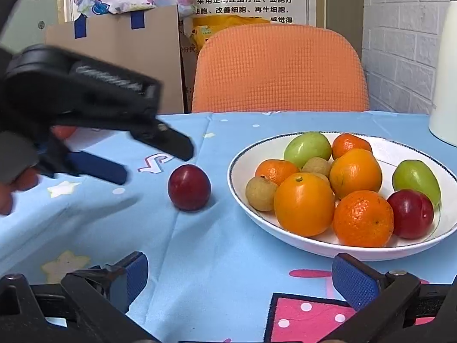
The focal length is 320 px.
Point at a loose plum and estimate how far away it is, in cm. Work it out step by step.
Pixel: (190, 187)
Edges: (167, 188), (211, 188)
Apparent size = 211 − 167 = 44 px
True size ≈ 3.6 cm
Distance = focal length × true size / apparent size = 320 × 3.6 / 44 = 26.2 cm
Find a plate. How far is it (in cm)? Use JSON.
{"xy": [240, 172], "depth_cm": 27.1}
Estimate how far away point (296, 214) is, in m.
0.206
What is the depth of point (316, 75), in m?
0.605
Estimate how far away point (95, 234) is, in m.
0.238
